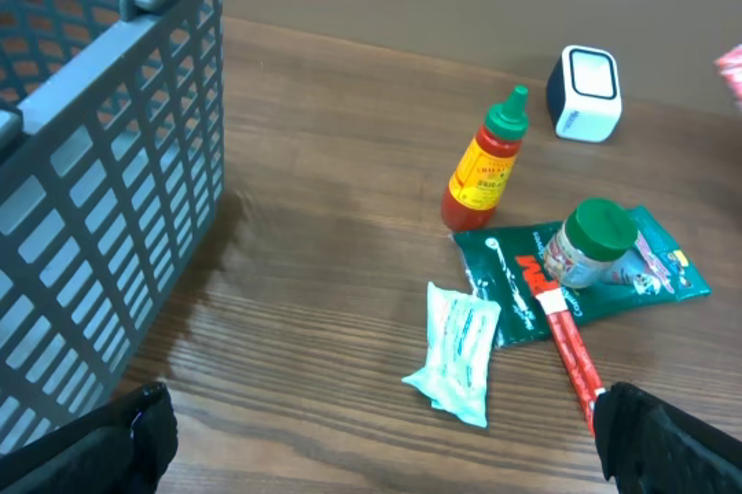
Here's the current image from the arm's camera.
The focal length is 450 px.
**Question:** What would the coordinates of the green pouch be in the camera's reference frame (x forward, y left, z up), in centimeters?
**Answer:** (50.6, -11.3, 0.2)

**Question:** Along the camera axes (x forward, y left, z up), how far is the yellow label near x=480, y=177 from the camera in each direction? Give signed values in centimeters.
**Answer:** (46.2, -9.1, 7.3)

